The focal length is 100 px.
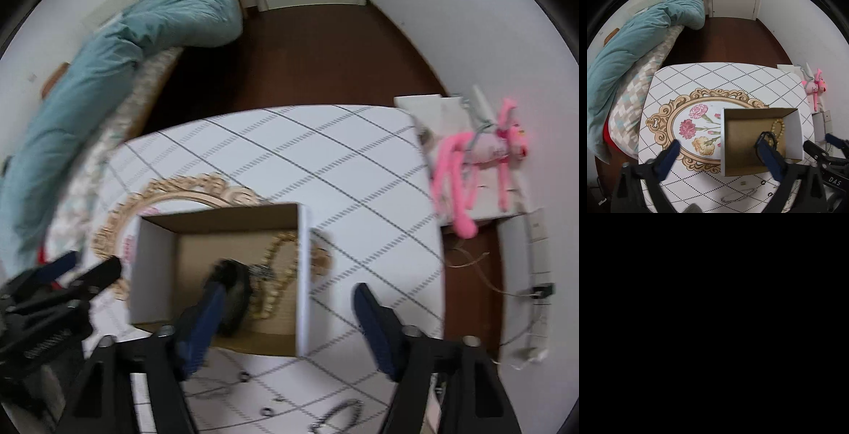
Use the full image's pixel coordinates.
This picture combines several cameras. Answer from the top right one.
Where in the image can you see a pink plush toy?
(814, 87)

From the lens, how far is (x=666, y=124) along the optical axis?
0.778 ft

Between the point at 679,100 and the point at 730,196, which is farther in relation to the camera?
the point at 679,100

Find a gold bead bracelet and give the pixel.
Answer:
[778,126]

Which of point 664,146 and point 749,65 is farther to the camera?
point 749,65

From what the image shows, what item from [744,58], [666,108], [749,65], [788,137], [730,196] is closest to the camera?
[730,196]

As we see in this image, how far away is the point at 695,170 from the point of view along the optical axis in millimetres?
203

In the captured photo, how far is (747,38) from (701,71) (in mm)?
1187

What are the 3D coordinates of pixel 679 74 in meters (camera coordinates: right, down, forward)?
(-0.123, -0.115, 0.286)

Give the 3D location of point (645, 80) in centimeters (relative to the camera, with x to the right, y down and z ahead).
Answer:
(-26.8, -11.3, 28.1)

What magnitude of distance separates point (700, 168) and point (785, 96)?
31.6 cm

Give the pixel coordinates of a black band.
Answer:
(764, 135)

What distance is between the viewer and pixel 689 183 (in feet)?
0.626

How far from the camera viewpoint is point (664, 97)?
0.858 feet

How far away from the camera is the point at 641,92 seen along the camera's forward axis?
268 mm

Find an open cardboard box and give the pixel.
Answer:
[794,131]

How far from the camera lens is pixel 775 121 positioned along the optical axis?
231mm

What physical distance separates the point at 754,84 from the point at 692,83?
182mm

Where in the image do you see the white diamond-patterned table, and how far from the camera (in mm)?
(718, 79), 279 mm

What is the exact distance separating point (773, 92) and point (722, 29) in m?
1.389

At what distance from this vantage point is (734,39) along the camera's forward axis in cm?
100.3

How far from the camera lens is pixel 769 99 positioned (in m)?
0.261

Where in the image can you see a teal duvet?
(628, 46)
